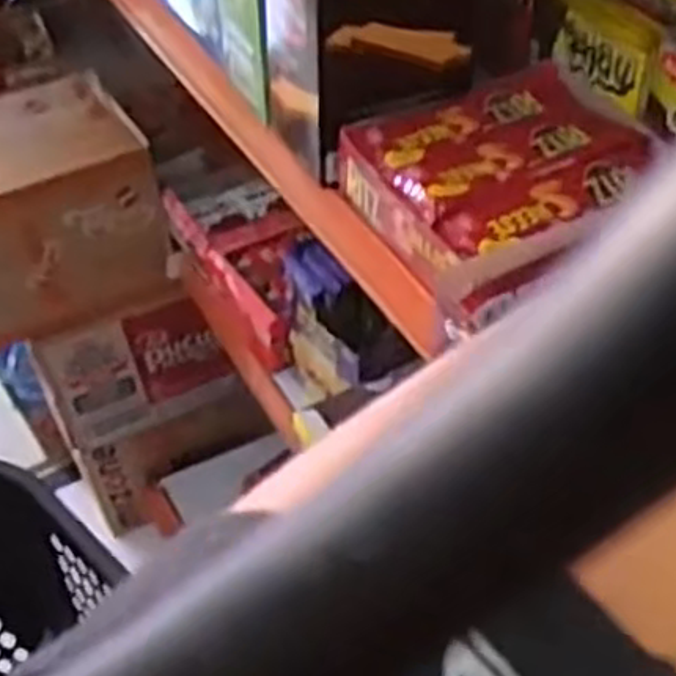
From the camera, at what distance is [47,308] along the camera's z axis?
1323 mm

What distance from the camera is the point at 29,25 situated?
162.2 centimetres

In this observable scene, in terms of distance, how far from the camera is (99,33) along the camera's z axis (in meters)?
1.616

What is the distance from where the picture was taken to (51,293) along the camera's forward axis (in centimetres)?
131.5

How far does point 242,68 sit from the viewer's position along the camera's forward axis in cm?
80.8

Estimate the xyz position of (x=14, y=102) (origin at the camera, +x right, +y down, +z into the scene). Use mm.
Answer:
(-387, -275, 1333)

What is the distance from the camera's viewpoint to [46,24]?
5.261 ft

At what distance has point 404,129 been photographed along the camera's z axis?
685mm

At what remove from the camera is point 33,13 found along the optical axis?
63.92 inches

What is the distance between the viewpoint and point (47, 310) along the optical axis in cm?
132.3

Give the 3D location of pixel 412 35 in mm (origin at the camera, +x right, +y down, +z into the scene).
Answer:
(51, -188, 673)

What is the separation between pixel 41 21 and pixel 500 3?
3.465 feet

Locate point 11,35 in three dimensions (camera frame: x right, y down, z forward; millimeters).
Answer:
(-465, -426, 1608)
